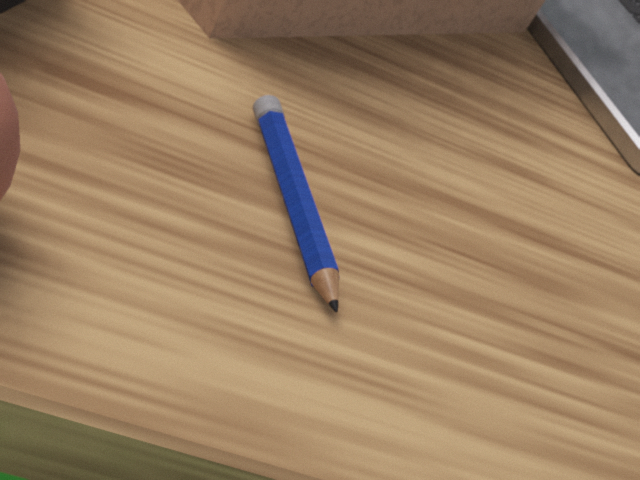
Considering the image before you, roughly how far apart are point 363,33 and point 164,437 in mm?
221

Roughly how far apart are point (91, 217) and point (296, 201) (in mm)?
59

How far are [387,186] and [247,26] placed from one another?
0.264ft

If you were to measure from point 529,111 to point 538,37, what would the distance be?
0.076 meters

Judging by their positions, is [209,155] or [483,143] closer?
[209,155]

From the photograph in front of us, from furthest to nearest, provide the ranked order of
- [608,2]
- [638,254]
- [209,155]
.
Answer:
[608,2], [638,254], [209,155]

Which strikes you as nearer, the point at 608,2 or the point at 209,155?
the point at 209,155

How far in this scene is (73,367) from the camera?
0.184m

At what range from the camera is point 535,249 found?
0.296 m

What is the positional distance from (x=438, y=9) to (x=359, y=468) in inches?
9.38

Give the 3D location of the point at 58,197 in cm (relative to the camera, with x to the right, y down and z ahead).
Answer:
(-6.6, -1.1, 21.7)

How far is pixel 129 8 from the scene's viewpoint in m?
0.294

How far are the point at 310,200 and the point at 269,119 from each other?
0.120 ft

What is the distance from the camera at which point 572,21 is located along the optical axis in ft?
1.454

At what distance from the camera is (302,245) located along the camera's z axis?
0.236 m

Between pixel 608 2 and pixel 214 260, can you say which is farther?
pixel 608 2

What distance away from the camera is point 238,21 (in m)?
0.305

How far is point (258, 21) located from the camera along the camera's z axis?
311 millimetres

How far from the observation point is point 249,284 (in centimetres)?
22.4

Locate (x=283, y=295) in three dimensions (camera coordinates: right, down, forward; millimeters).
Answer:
(-10, 15, 227)

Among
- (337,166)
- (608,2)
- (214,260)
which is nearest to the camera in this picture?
(214,260)

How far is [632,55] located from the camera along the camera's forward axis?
446mm

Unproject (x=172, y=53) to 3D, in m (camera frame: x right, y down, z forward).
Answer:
(-0.049, -0.062, 0.286)
